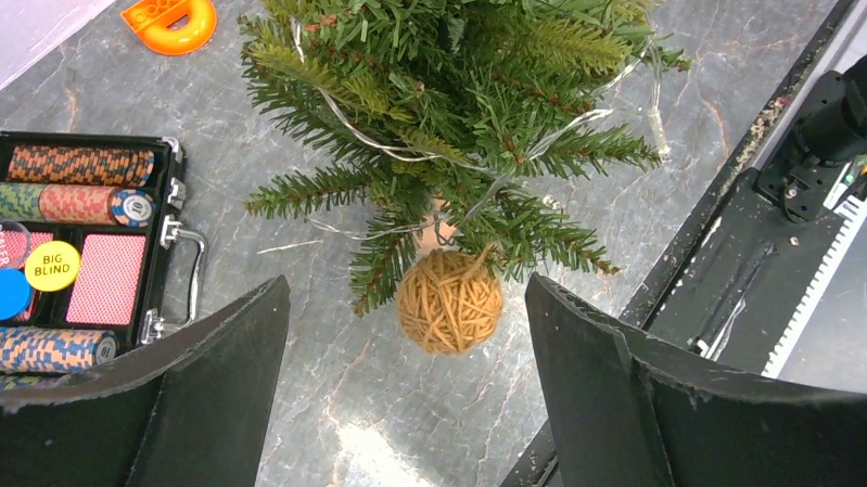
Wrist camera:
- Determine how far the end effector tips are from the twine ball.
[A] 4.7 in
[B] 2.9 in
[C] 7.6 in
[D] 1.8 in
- [B]
